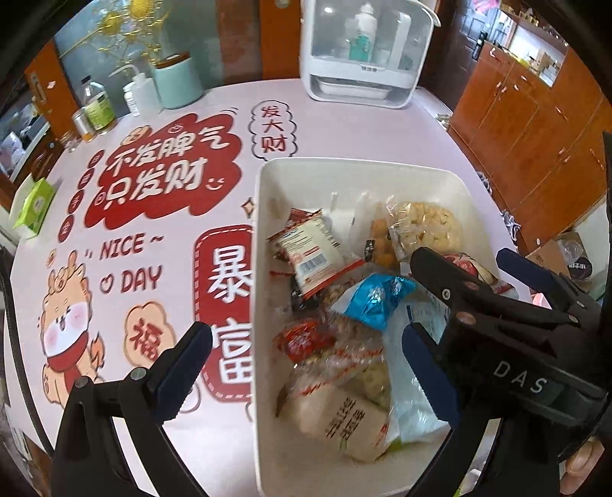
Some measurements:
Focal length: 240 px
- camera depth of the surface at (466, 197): 0.224 m
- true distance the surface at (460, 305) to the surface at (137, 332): 0.306 m
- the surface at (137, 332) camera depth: 0.221 m
